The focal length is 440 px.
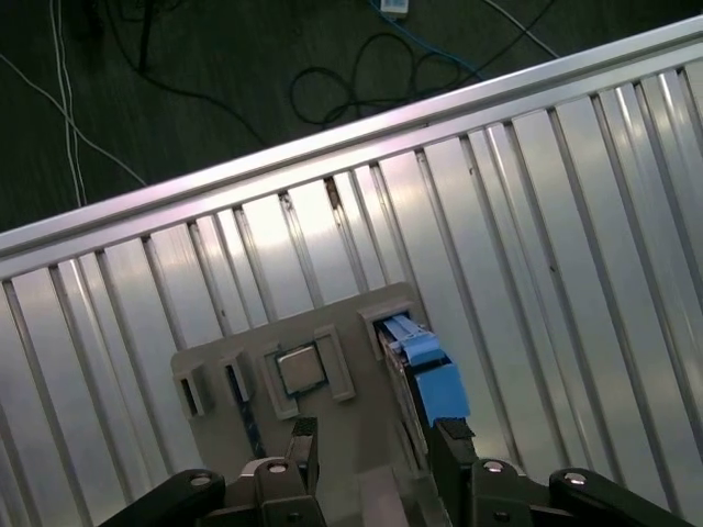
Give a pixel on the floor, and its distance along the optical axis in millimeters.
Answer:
(361, 77), 1199 millimeters

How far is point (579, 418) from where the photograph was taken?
1.219 feet

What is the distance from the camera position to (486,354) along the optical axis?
371 mm

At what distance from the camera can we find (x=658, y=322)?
0.374 metres

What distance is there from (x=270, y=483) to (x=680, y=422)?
41.6cm

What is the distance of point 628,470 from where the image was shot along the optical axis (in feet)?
1.221

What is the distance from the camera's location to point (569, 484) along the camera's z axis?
0.104m

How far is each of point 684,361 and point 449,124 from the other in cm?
29.0

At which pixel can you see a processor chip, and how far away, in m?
(300, 370), 0.347 m

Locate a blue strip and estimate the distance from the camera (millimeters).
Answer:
(432, 382), 206 millimeters

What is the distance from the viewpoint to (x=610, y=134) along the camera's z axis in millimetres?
374

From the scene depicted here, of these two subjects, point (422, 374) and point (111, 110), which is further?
point (111, 110)

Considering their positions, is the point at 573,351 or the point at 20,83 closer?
the point at 573,351

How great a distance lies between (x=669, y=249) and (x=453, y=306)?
0.196 metres

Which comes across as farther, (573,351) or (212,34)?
(212,34)

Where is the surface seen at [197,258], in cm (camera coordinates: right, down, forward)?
(-12.7, -0.8, 36.4)

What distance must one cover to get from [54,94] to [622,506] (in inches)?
58.52

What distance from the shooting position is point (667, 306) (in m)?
0.374

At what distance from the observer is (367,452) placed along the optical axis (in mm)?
358

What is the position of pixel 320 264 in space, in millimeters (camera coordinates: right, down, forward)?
(-24, -4, 365)
